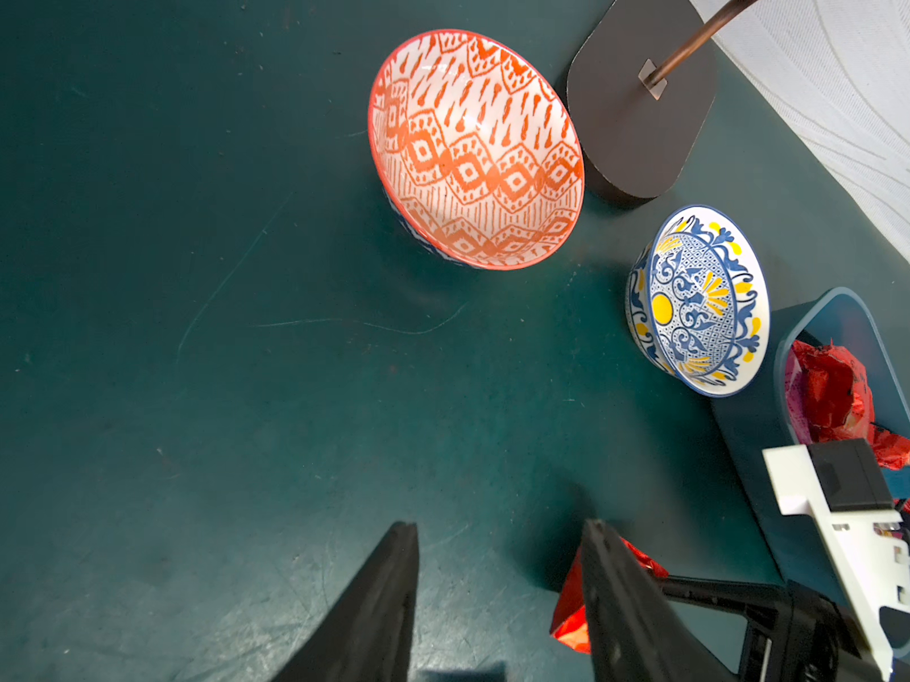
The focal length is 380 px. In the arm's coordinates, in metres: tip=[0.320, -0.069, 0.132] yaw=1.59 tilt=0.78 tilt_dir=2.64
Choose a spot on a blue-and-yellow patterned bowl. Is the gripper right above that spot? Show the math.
Blue-and-yellow patterned bowl: at (695, 287)
Spot straight below the gripper: (402, 474)
Error right in the image ≈ 0.202 m
Error up in the image ≈ 0.114 m
Image right, in the arm's axes = (cos(yaw), sin(yaw)) = (cos(1.59), sin(1.59)) = (-0.019, 1.000)
Image up, in the arm's axes = (-sin(yaw), cos(yaw)) = (-1.000, -0.019)
Move = error right * image right + error up * image up = 0.202 * (-0.019, 1.000) + 0.114 * (-1.000, -0.019) = (-0.118, 0.200) m
New position = tip + move = (0.320, -0.069) + (-0.118, 0.200) = (0.202, 0.131) m
Length of the move = sqrt((-0.118)^2 + 0.200^2) = 0.232 m
Lined up (within 0.02 m)? 0.232 >= 0.02, so no
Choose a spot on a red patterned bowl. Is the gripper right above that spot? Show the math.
Red patterned bowl: at (475, 148)
Spot straight below the gripper: (402, 474)
Error right in the image ≈ 0.029 m
Error up in the image ≈ 0.173 m
Image right, in the arm's axes = (cos(yaw), sin(yaw)) = (cos(1.59), sin(1.59)) = (-0.019, 1.000)
Image up, in the arm's axes = (-sin(yaw), cos(yaw)) = (-1.000, -0.019)
Move = error right * image right + error up * image up = 0.029 * (-0.019, 1.000) + 0.173 * (-1.000, -0.019) = (-0.174, 0.026) m
New position = tip + move = (0.320, -0.069) + (-0.174, 0.026) = (0.146, -0.043) m
Length of the move = sqrt((-0.174)^2 + 0.026^2) = 0.176 m
Lined up (within 0.02 m)? 0.176 >= 0.02, so no
